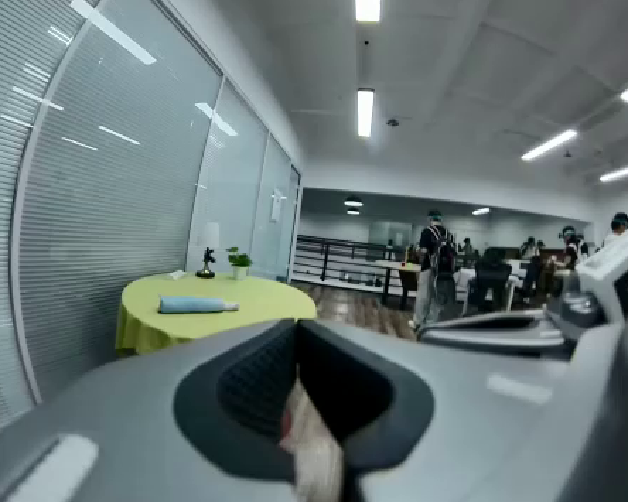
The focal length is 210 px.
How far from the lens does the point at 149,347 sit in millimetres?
608

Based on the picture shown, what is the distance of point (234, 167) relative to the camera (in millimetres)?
1847

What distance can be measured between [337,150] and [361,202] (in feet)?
4.558

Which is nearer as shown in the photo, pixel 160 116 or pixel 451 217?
pixel 160 116

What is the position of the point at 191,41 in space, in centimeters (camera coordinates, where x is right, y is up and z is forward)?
(-82.1, 141.8, 88.4)

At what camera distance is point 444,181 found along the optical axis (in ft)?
13.241

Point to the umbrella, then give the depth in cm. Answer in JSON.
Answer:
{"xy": [197, 306], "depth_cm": 79.8}

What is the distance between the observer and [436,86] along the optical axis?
2.632m

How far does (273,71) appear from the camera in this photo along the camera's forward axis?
7.052ft

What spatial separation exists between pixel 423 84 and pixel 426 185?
203.7cm

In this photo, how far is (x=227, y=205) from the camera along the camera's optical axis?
187.8 cm

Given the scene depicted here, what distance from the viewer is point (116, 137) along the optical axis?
2.311 ft

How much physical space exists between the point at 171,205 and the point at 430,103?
14.067 feet

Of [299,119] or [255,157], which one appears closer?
[255,157]

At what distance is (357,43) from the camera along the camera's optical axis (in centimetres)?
196.5

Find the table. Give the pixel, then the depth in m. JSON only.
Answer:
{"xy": [256, 314], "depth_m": 0.926}

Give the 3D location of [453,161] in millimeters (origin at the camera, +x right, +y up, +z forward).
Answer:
(3034, 1785, 3939)

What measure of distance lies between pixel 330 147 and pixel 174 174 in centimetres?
382.7

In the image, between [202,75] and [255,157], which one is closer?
[202,75]
